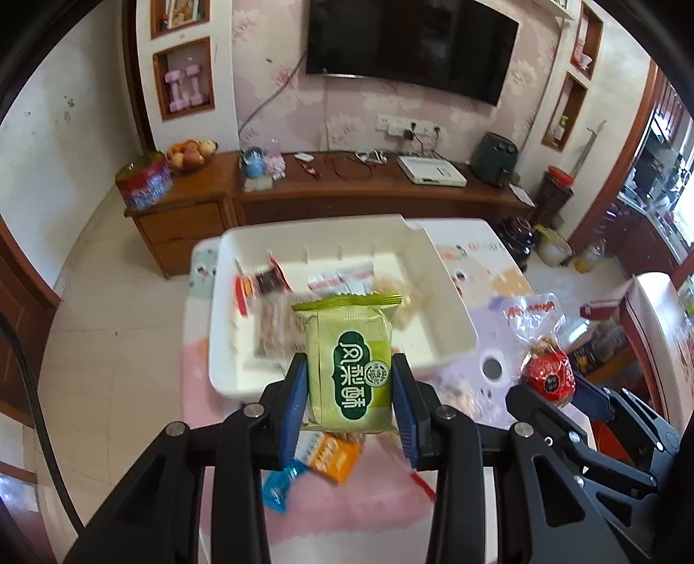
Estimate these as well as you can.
<question>Compute the depth of the green snack packet at (349, 365) in camera coordinates. Roughly is fine.</question>
<answer>about 113 mm</answer>
<question>i need the depth for the wooden sideboard at (347, 191)
Roughly is fine.</question>
<answer>about 1137 mm</answer>
<question>How far away from the viewer does the white bin at (451, 321) sit? Roughly is fine.</question>
<answer>about 352 mm</answer>
<question>I need to know: is the orange packet at (336, 456) over 200 mm from the camera?</question>
<answer>yes</answer>
<question>Are the camera and the spot at (387, 233) separated by more than 1100 mm?</question>
<answer>no</answer>
<question>Is the spot at (377, 84) located more distant from the camera compared to the blue packet at (278, 488)?</question>
<answer>yes</answer>
<question>Determine the additional camera distance of the spot at (468, 169) over the spot at (396, 247). Roughly is fine.</question>
<answer>about 960 mm</answer>
